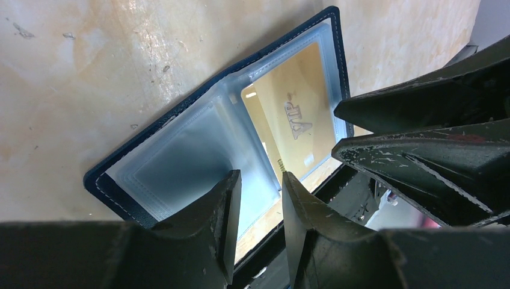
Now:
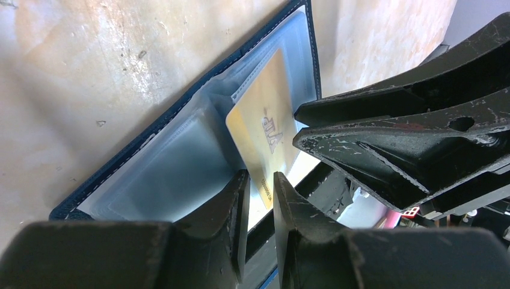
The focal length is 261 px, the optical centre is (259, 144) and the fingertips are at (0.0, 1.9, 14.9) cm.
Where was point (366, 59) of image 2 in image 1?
[380, 64]
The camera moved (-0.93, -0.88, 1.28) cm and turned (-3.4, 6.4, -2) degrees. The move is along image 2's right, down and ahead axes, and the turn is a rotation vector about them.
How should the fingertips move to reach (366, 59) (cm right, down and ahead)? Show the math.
Same point in image 1: (380, 64)
Lens distortion: small
Without the rotation = (380, 64) rotated by (3.4, -6.4, 2) degrees = (351, 54)
Parallax in x = 351 − 366 = -15 px
Pixels from centre = 351 − 259 = 92 px
Depth = (focal length × move right − pixels from centre × move ahead) / parallax = (261 × (-0.93) − 92 × 1.28) / (-15) = (-242.73 − 117.76) / (-15) = -360.49 / (-15) = 24.0 cm
Right of the camera = (x − centre x) × depth / focal length = (366 − 259) × 24.0 / 261 = 9.8 cm
Down from the camera = (y − centre y) × depth / focal length = (59 − 144) × 24.0 / 261 = -7.8 cm
Offset = (right, down, depth) − fingertips = (9.8, -7.8, 24.0) − (0.0, 1.9, 14.9) = (9.8, -9.7, 9.1) cm
Between the fingers? no
